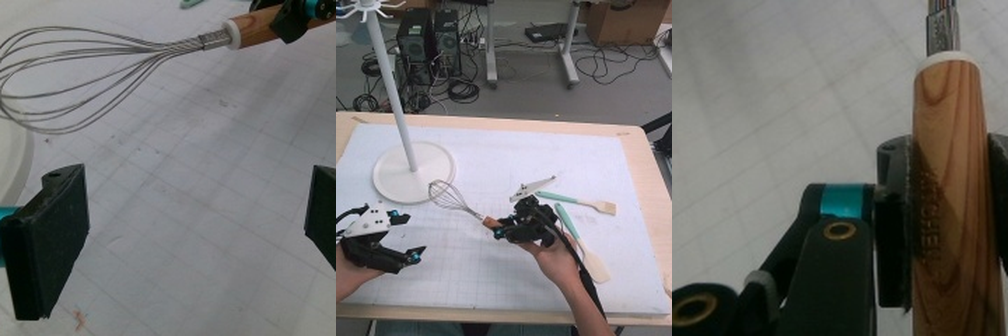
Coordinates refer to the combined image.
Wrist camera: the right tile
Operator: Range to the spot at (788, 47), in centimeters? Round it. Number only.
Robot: 24
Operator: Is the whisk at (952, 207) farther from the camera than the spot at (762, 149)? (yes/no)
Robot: No.
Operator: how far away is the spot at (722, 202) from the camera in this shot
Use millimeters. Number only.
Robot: 213
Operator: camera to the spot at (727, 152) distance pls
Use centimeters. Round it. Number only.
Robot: 23
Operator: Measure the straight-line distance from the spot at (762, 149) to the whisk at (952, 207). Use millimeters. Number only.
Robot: 151
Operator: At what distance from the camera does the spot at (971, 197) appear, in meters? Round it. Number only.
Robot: 0.08
